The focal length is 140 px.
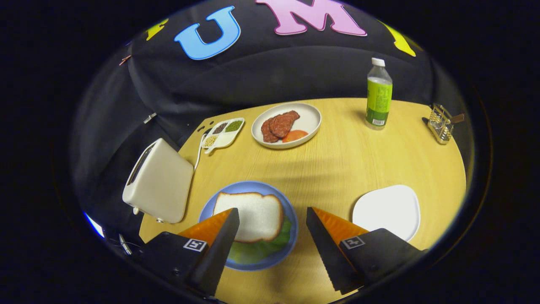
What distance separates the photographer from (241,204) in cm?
24.3

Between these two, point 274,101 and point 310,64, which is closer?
point 310,64

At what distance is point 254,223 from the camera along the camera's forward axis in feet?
0.684

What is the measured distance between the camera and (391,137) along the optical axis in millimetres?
249

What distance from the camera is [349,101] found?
0.394 m

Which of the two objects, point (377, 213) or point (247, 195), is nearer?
point (377, 213)

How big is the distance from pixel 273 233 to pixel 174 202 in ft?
0.821

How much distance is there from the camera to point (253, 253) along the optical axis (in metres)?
0.169

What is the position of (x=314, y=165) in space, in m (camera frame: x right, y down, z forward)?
(0.085, 0.019, 0.279)

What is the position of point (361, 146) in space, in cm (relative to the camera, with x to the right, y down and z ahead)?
(19.8, -2.8, 26.7)

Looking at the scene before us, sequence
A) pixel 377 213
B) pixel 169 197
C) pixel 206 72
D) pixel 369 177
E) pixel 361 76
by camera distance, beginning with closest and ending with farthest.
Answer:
pixel 377 213, pixel 369 177, pixel 169 197, pixel 361 76, pixel 206 72

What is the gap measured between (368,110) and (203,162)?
503 mm

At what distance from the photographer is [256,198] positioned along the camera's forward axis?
0.245 m

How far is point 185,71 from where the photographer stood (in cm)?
43.9

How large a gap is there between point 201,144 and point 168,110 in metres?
0.544

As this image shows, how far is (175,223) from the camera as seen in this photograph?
0.873ft

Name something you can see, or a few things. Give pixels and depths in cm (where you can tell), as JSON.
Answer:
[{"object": "toaster", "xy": [157, 182], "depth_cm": 22.6}, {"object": "leafy greens", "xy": [257, 248], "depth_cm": 17.4}, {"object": "meat plate", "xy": [310, 118], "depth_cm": 38.2}, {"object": "little seed dish", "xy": [222, 133], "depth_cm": 46.0}, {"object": "white tray", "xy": [386, 211]}, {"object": "bottle", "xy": [379, 95], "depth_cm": 19.7}]

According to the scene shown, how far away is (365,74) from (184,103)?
0.919 metres
